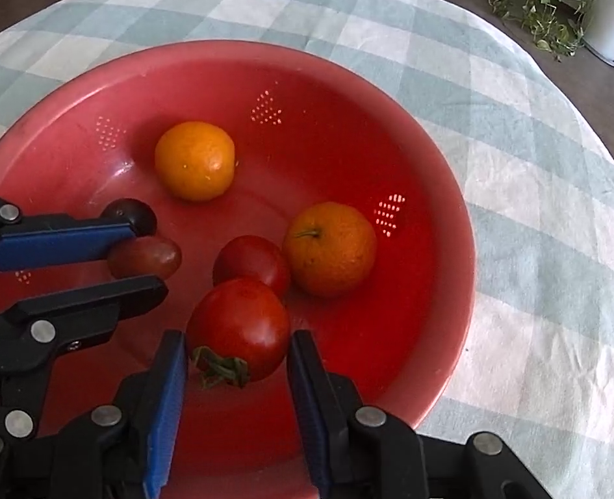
1. Along the viewing direction, how far away is point <200, 320>, in m?
0.113 metres
2. Would point <238, 460> be farther from the viewpoint than point <386, 319>? (yes/no)
no
3. Give me the range from the camera to point <77, 339>. [m]
0.099 metres
4. Which is farther out, point <7, 226> or point <91, 108>?
point <91, 108>
